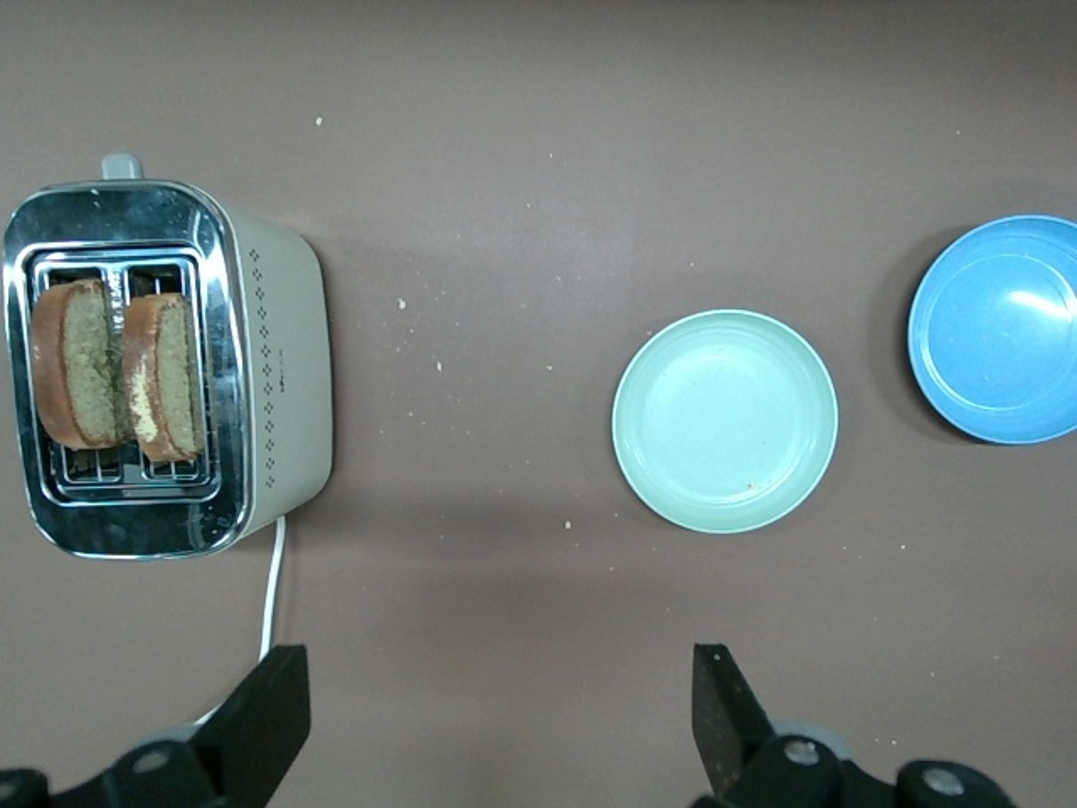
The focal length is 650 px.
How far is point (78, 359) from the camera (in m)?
0.384
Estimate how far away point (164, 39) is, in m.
0.571
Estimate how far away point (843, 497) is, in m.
0.598
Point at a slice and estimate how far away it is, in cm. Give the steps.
Location: (159, 335)
Endpoints: (152, 294), (167, 462)
Size in the image = sqrt((167 - 152)**2 + (462 - 294)**2) = 169 px
Real size ~ 10.1 cm
Depth = focal length * real size / size in the image = 650 * 10.1 / 169 = 38.8 cm
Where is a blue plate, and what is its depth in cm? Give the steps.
Location: (993, 320)
Endpoints: (992, 221), (992, 441)
Size in the image = 441 - 221 = 220 px
Real size ~ 19.1 cm
Depth = focal length * real size / size in the image = 650 * 19.1 / 220 = 56.4 cm
